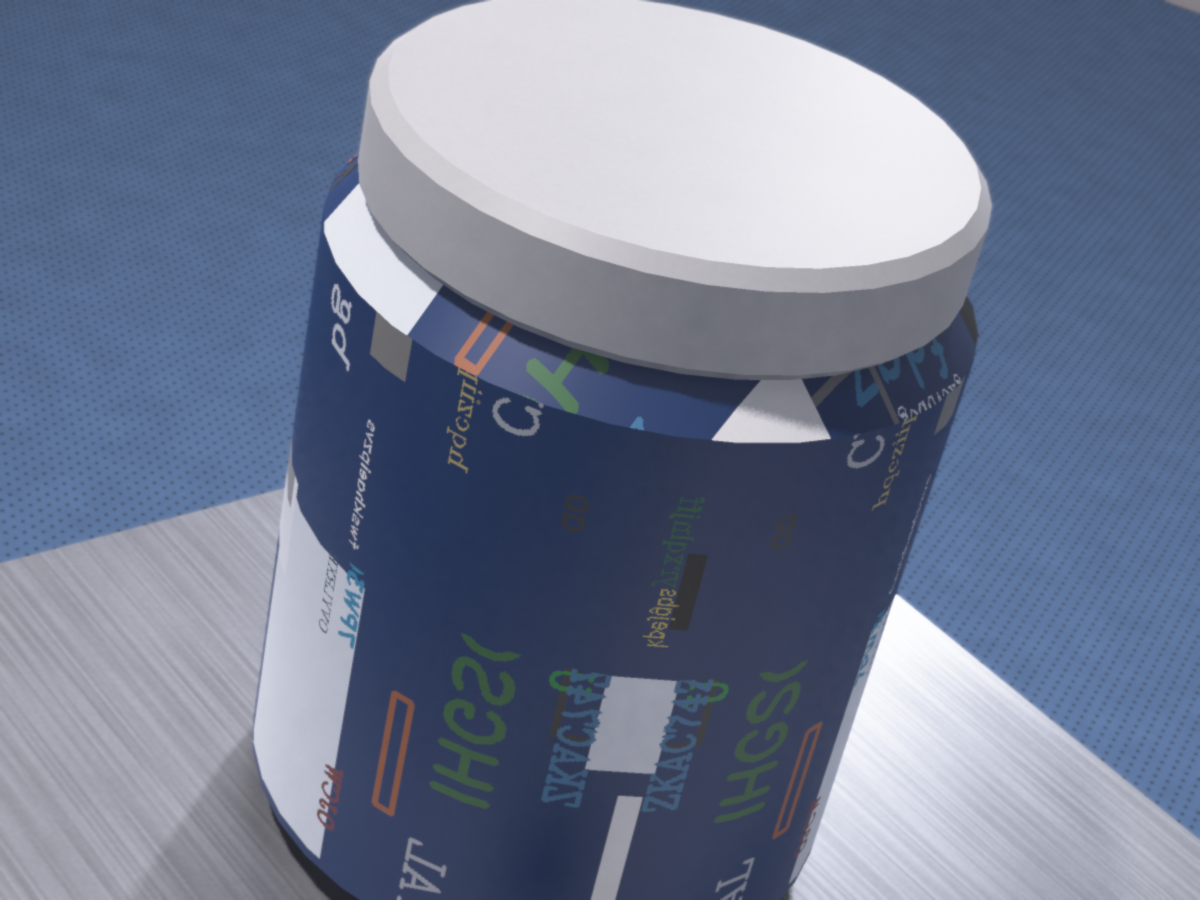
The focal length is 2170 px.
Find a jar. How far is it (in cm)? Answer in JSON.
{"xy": [606, 453], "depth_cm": 24.9}
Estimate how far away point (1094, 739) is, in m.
2.51
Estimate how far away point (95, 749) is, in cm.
32.0
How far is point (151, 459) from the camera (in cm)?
261.9
